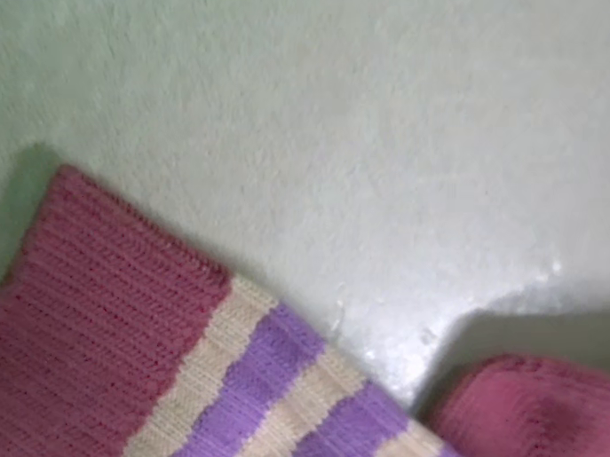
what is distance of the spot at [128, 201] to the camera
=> 11.5 centimetres
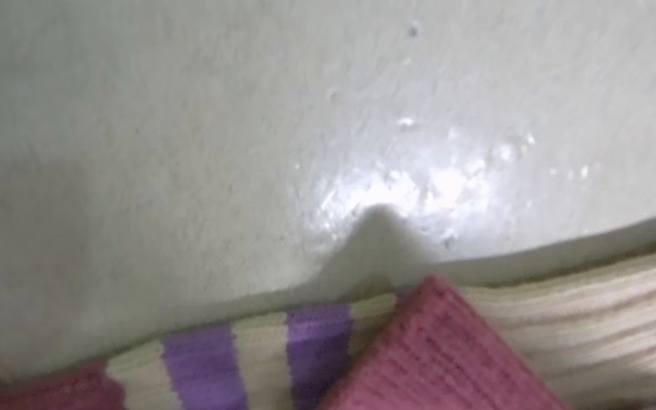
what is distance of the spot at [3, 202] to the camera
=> 6.5 centimetres
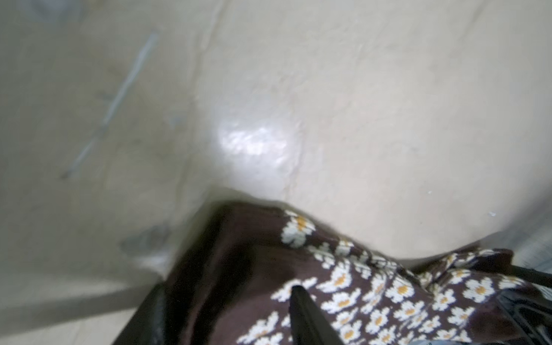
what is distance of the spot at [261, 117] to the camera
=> 6.4 centimetres
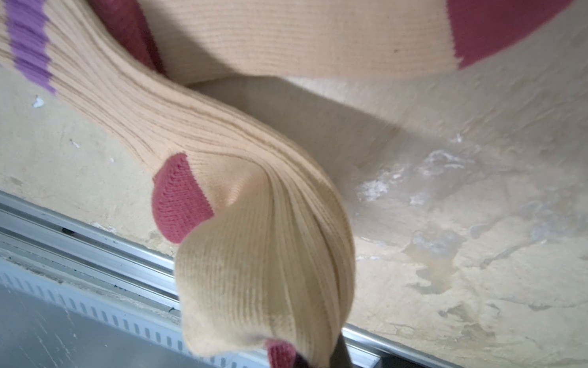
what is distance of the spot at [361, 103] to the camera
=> 11.0 centimetres
